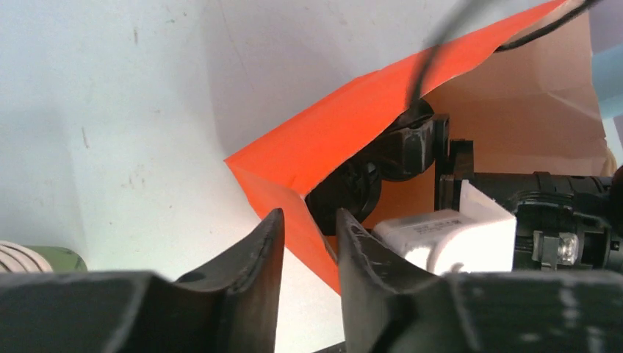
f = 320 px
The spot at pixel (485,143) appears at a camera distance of 280 mm.
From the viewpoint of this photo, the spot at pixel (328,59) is 455 mm away.
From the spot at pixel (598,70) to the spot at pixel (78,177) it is 721 mm.
